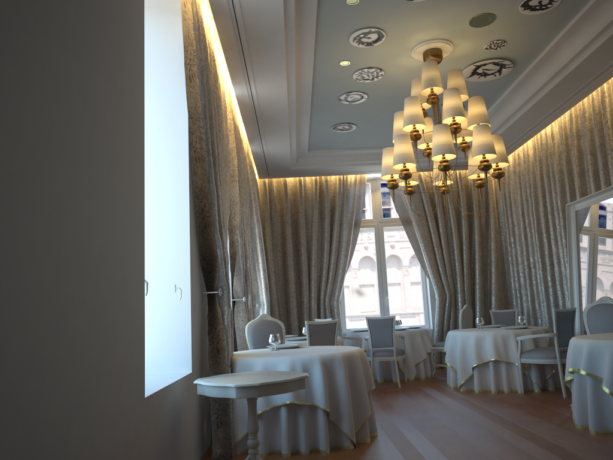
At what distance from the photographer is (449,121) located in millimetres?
6019

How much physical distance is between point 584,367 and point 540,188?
5.06 m

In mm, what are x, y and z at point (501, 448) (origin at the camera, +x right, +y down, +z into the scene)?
(1638, 1833, 4448)

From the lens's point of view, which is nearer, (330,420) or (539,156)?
(330,420)

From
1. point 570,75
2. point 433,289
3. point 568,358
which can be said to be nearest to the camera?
point 568,358

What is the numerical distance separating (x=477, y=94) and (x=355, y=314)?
35.5 ft

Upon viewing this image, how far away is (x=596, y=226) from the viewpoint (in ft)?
23.8

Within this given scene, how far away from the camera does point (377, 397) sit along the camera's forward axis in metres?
7.42

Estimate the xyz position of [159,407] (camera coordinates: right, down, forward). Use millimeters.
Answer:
(-925, 1117, 3340)

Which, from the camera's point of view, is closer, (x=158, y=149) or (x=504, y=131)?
(x=158, y=149)

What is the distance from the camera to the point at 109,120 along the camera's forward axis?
2648 millimetres

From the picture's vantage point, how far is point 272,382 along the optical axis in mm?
3547

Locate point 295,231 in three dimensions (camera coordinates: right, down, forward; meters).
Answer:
(-0.23, 0.03, 11.23)

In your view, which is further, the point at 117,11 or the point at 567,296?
the point at 567,296

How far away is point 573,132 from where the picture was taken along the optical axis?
8133 millimetres

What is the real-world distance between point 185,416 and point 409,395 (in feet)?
13.8

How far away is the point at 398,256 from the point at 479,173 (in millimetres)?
11523

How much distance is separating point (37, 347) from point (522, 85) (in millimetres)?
7437

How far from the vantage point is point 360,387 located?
4958 millimetres

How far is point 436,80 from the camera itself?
19.9 ft

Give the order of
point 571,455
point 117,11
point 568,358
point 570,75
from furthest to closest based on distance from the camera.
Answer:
point 570,75 → point 568,358 → point 571,455 → point 117,11

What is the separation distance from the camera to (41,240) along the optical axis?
1.88 m

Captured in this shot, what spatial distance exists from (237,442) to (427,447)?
1.65m
